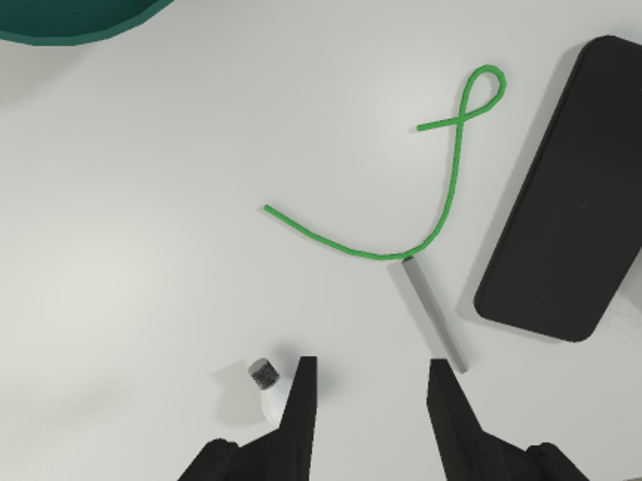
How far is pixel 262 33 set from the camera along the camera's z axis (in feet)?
0.743

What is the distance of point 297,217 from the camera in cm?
25.2

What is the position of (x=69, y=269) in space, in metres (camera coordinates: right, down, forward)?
(-0.145, 0.018, 0.275)

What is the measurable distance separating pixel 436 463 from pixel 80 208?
0.273m

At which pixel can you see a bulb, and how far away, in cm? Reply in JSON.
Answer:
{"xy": [271, 389], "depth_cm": 26.2}

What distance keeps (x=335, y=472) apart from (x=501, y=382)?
133 millimetres

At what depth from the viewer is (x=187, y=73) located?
0.773ft

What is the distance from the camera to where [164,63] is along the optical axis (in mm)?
235

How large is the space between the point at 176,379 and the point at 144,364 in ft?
0.070

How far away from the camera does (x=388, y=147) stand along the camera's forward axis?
236mm

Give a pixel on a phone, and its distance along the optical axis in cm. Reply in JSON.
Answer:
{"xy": [598, 186], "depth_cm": 22.2}

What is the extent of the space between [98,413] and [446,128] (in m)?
0.284

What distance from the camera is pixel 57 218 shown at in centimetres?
26.6

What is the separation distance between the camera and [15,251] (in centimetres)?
27.5

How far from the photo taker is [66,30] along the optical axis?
195mm

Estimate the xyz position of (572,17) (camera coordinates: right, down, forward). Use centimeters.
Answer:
(11.6, -10.2, 21.0)
